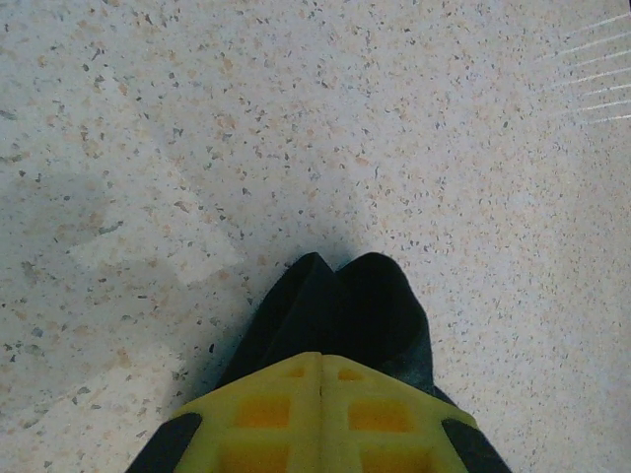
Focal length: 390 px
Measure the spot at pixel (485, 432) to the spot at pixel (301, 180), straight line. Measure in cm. 22.3
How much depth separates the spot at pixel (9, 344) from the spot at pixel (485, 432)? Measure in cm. 14.9
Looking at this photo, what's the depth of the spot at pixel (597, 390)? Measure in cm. 37.0
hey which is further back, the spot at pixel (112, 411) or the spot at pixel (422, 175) spot at pixel (422, 175)
